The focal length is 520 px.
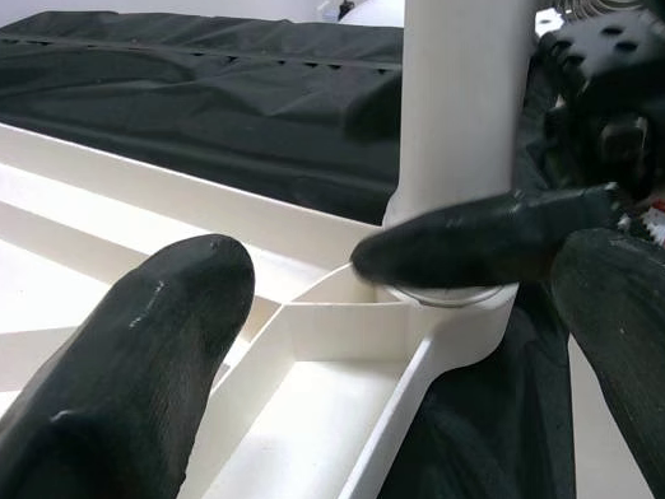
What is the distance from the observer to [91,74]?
434 millimetres

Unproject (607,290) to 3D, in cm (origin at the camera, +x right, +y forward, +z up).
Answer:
(4.3, 7.9, -0.7)

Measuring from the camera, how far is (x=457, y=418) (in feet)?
0.60

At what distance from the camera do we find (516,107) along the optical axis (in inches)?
6.06

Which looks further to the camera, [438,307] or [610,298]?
[438,307]

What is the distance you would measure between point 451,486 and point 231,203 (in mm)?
150

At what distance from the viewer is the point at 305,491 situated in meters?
0.16

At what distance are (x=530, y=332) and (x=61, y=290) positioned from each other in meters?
0.21

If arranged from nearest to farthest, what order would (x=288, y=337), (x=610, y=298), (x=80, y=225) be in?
(x=610, y=298)
(x=288, y=337)
(x=80, y=225)

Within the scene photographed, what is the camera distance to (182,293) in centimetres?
7.6

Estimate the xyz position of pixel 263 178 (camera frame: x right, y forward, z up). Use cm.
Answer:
(-4.0, 30.6, 4.1)

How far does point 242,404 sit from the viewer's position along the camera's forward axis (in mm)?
169

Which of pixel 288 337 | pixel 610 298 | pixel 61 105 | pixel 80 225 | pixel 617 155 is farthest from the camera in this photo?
pixel 61 105

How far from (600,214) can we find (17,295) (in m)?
0.24

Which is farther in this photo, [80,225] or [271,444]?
[80,225]

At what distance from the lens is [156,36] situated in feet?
1.68

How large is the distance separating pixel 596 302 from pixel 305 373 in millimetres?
122

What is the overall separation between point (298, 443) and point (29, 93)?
38.8 cm

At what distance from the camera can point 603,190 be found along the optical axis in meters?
0.13

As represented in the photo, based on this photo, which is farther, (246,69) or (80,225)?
(246,69)

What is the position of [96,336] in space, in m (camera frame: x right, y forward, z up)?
(-0.029, 0.064, -0.011)

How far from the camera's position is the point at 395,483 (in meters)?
0.16

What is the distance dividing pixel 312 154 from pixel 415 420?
0.18 m
